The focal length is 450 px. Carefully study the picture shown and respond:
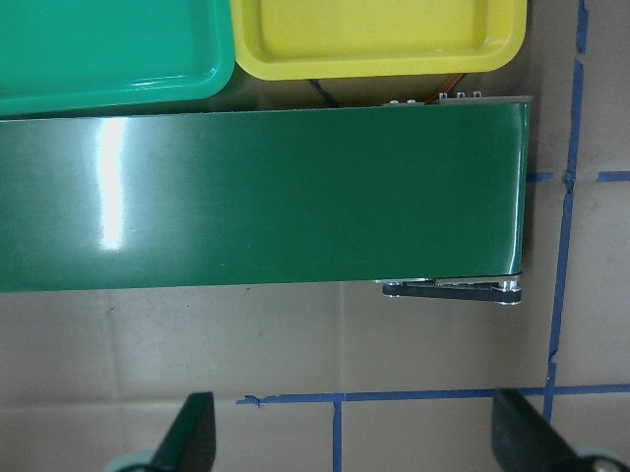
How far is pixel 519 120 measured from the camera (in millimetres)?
378

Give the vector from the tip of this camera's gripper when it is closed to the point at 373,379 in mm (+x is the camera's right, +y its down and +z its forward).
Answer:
(48, 103, 346)

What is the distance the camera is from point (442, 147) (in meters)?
0.382

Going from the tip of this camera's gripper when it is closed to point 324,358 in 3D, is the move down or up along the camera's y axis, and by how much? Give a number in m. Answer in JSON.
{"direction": "down", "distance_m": 0.078}

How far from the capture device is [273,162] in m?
0.383

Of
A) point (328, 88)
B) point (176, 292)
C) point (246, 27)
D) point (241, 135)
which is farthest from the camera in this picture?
point (176, 292)

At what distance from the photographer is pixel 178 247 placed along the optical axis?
15.59 inches

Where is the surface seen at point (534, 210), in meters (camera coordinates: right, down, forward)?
(0.219, -0.023, 0.468)

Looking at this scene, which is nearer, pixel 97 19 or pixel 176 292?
pixel 97 19

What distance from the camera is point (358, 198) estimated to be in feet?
1.279

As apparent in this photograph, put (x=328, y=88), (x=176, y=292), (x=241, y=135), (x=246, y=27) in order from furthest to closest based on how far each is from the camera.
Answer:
(x=176, y=292), (x=328, y=88), (x=246, y=27), (x=241, y=135)

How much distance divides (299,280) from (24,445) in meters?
0.396

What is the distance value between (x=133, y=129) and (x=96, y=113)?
79 mm

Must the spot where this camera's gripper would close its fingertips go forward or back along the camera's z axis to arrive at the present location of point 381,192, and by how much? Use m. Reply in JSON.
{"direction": "forward", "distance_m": 0.230}

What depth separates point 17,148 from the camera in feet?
1.231

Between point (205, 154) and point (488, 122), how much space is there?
0.238 m

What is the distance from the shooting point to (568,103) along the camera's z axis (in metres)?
0.446

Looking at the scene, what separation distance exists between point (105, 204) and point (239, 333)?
0.639 feet

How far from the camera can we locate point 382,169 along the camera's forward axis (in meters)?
0.385

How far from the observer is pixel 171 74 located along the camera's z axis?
0.430 meters

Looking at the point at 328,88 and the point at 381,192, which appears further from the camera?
the point at 328,88

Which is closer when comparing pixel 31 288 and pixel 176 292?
pixel 31 288

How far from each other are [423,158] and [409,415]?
11.81 inches

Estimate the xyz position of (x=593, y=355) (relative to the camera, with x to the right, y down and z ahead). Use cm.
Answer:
(30.2, 13.6, 50.4)

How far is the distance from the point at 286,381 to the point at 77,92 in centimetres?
35.7

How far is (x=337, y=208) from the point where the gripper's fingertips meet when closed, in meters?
0.246

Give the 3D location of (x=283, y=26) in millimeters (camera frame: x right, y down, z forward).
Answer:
(-35, -194, 425)
